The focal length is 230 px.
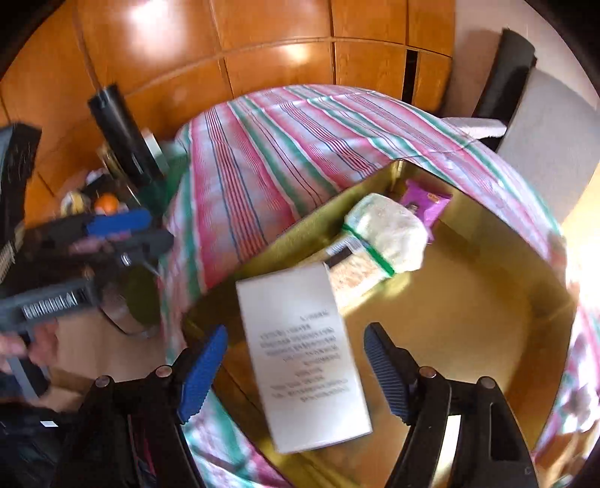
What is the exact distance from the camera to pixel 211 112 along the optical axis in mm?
512

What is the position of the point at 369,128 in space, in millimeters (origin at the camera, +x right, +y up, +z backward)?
(139, 248, -359)

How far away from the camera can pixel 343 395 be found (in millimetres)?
98

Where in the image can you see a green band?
[378,259]

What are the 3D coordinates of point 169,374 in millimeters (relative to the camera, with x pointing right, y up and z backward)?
(-46, -41, -69)

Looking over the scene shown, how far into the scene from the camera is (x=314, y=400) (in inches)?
3.85

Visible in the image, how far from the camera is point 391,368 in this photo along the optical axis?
0.076 metres

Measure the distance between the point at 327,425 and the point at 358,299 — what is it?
0.342ft

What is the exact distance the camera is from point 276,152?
0.332 meters

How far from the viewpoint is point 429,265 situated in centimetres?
19.9

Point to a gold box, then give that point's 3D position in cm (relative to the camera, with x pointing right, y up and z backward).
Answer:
(487, 319), at (18.6, -5.5, -15.9)

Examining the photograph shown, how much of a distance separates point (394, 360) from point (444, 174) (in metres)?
0.318

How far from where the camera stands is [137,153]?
30.6 centimetres

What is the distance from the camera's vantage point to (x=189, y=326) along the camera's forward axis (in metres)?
0.141

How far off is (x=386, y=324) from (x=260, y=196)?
0.204 meters

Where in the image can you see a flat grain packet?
[356,270]

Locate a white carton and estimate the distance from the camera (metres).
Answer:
[303, 357], 0.105 metres

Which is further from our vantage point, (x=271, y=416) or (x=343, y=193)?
(x=343, y=193)

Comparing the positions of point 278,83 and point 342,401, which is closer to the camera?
point 342,401

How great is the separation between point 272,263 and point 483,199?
31.0 centimetres

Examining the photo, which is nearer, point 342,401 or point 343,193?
point 342,401

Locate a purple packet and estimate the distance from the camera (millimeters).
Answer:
[427,203], 200 millimeters
